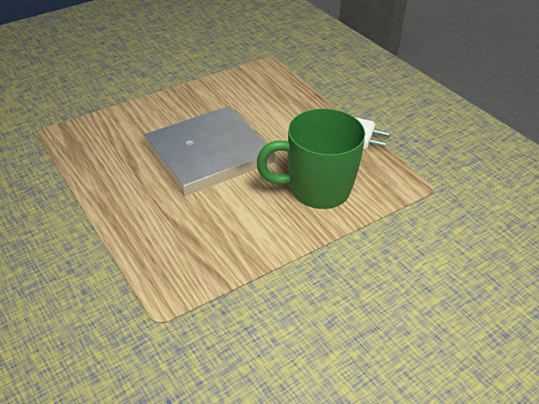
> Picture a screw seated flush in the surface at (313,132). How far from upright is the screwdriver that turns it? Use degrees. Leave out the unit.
87
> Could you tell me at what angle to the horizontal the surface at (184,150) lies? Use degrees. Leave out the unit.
0
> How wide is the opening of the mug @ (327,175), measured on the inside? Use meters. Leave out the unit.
0.071
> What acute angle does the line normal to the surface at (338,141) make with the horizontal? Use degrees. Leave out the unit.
4
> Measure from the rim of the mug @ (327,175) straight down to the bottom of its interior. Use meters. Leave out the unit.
0.070
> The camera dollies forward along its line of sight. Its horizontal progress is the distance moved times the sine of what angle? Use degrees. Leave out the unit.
47
